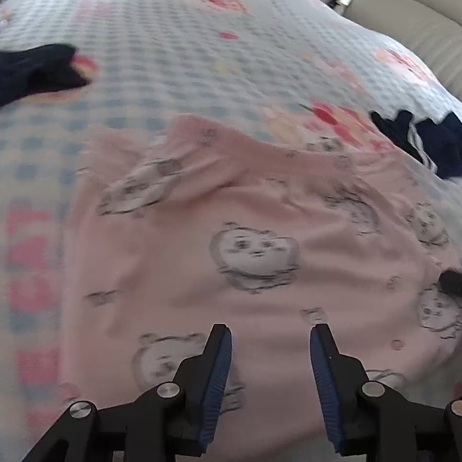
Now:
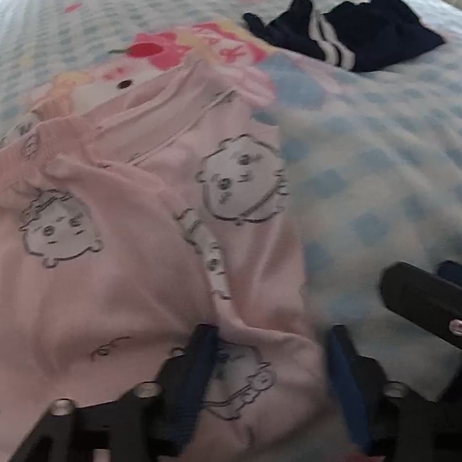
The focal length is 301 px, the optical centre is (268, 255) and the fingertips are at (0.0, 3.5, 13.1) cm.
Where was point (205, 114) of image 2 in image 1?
[406, 187]
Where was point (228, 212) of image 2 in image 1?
[425, 238]
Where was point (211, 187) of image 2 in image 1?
[417, 224]
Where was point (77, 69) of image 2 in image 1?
[279, 106]
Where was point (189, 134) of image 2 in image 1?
[399, 194]
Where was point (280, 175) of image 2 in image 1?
[444, 227]
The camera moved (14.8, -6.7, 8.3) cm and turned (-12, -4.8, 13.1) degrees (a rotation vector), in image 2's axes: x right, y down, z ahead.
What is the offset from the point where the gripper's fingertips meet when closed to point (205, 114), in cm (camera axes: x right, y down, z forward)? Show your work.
Match in image 1: (406, 187)
Lens distortion: too large to triangulate
Estimated depth ≈ 13.1 cm
Right of the camera ≈ -3.0 cm
Down from the camera ≈ -6.8 cm
From the fingertips = (right, down, depth) - fingertips = (-3.0, -6.8, 13.1) - (0.0, 3.5, 13.1) = (-3.0, -10.3, 0.0) cm
Between the fingers? no
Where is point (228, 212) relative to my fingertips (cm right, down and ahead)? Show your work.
Match in image 1: (425, 238)
Lens distortion: too large to triangulate
Estimated depth ≈ 12.0 cm
Right of the camera = (x - centre x) · depth / focal length = (228 - 268) · 12.0 / 301 = -1.6 cm
Down from the camera = (y - centre y) · depth / focal length = (212 - 255) · 12.0 / 301 = -1.7 cm
From the fingertips = (right, down, depth) - fingertips = (-1.6, -1.7, 12.0) - (0.0, 3.5, 13.1) = (-1.6, -5.2, -1.1) cm
Between the fingers? no
